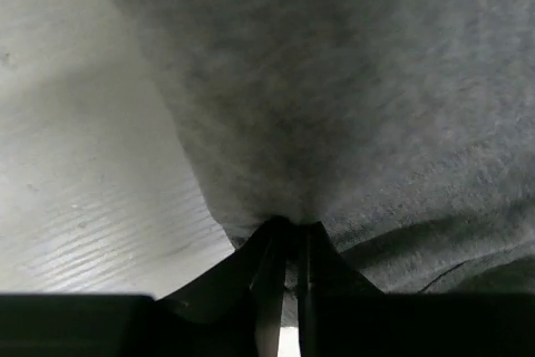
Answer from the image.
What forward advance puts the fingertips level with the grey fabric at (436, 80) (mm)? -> 13
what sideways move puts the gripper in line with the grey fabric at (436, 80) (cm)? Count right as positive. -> 4.0
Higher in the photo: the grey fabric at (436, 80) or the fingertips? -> the grey fabric at (436, 80)
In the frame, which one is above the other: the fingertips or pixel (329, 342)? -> the fingertips
